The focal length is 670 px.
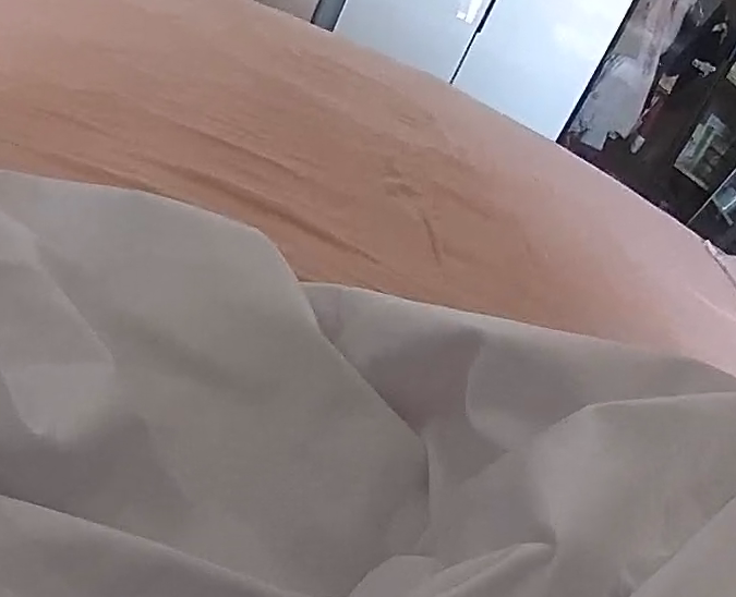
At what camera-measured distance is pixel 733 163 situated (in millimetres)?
2218

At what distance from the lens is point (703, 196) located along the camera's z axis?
2295 millimetres

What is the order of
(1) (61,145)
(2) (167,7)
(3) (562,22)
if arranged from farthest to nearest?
(3) (562,22), (2) (167,7), (1) (61,145)

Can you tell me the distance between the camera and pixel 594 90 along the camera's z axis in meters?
2.126

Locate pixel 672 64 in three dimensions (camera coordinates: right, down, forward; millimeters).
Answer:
(1037, -828, 2071)

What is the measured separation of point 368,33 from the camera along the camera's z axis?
203.3cm

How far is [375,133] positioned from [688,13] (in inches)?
69.92

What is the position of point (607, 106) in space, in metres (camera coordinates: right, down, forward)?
(0.810, -0.669, 2.153)

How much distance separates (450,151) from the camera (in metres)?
0.896

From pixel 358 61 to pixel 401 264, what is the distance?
2.342 ft

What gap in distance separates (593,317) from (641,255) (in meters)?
0.387

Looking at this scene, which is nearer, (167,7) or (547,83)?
(167,7)

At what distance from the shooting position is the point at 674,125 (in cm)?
218.0

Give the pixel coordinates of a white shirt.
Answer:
(61, 448)

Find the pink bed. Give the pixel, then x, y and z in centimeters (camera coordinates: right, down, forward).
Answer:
[334,143], at (-3.0, -16.3, 71.1)

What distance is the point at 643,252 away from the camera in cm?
102.1

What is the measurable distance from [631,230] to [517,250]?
498 mm

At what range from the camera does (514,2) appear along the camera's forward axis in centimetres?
195.5

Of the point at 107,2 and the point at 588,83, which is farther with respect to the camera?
the point at 588,83
